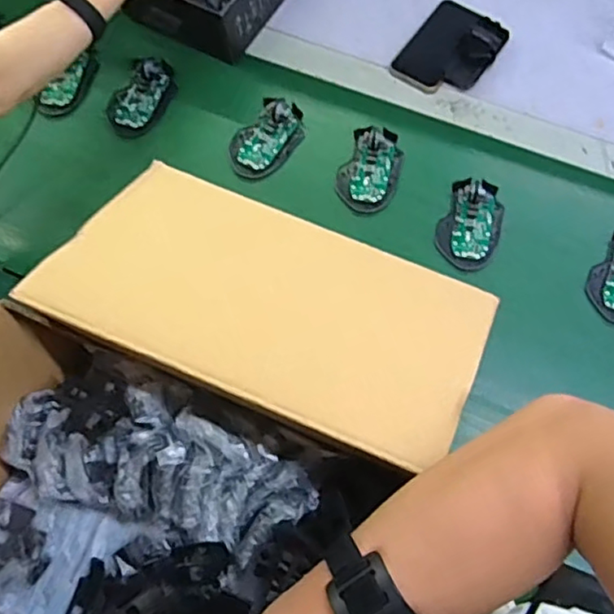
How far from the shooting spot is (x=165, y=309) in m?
0.476

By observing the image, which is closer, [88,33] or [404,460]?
[404,460]

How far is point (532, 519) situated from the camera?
0.316 metres

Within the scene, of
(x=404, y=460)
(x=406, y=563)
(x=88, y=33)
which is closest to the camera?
(x=406, y=563)

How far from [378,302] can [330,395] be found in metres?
0.092

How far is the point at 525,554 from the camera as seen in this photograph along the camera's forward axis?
1.046 ft

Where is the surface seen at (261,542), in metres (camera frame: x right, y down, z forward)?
(-0.031, 0.186, 0.487)

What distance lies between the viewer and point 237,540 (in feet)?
1.632

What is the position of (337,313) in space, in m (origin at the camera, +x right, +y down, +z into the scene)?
(0.029, 0.004, 0.479)

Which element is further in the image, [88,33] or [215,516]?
[88,33]

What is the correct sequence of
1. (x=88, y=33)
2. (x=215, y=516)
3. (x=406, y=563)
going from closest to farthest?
(x=406, y=563) → (x=215, y=516) → (x=88, y=33)

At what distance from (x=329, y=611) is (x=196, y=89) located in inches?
27.27

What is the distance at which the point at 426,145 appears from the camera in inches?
29.47

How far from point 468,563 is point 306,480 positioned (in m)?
0.204

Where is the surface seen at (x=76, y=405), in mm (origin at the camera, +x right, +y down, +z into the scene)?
(-191, 84, 549)

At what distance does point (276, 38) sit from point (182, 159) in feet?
0.724

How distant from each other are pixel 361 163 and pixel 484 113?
7.07 inches

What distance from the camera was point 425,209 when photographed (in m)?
0.724

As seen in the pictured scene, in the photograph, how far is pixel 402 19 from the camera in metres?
0.830

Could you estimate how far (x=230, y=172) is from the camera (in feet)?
2.543

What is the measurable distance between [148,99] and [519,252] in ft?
1.715

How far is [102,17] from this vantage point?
2.362 feet
